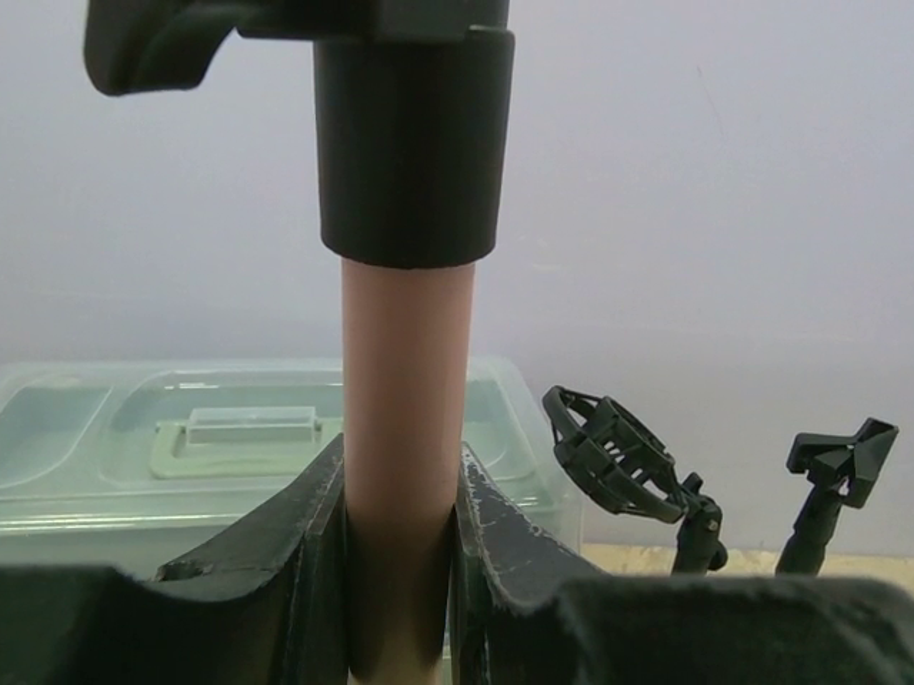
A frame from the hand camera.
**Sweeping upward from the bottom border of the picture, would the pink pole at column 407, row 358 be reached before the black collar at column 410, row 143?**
Yes

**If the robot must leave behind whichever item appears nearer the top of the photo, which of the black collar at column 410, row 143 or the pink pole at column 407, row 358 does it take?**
The pink pole

